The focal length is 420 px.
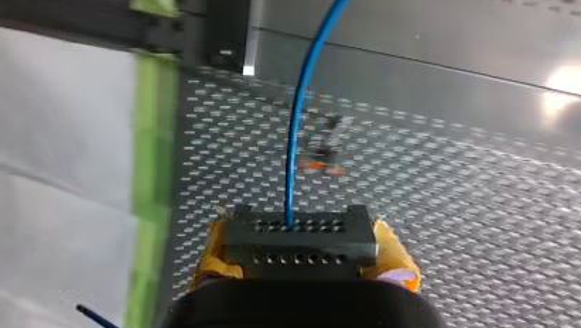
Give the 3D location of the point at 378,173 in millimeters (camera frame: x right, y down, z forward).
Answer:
(98, 10, 473)

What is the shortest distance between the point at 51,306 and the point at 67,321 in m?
0.036

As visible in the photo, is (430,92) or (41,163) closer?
(430,92)

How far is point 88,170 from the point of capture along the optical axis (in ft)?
1.841

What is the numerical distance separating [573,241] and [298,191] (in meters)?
0.297

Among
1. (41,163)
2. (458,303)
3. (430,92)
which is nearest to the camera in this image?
(430,92)

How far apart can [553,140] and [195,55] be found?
0.384 meters

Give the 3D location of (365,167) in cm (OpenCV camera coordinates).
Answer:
(8.4, 0.4, 47.5)

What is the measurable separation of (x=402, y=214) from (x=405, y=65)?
0.163m

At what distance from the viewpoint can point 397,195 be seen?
1.561 ft

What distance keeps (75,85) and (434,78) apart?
0.419 m

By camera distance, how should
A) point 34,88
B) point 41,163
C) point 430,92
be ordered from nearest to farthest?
point 430,92
point 34,88
point 41,163

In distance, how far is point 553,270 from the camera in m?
0.459

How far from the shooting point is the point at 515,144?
1.420 feet

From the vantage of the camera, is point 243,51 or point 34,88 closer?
point 243,51

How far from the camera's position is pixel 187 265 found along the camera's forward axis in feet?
1.863

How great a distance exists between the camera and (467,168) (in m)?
0.451

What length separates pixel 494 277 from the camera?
18.79 inches

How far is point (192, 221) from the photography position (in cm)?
54.6

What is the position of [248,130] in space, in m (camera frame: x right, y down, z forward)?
(-0.049, -0.038, 0.494)

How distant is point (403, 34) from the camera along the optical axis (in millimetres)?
428

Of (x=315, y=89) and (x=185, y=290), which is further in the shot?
(x=185, y=290)

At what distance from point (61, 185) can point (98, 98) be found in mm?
144
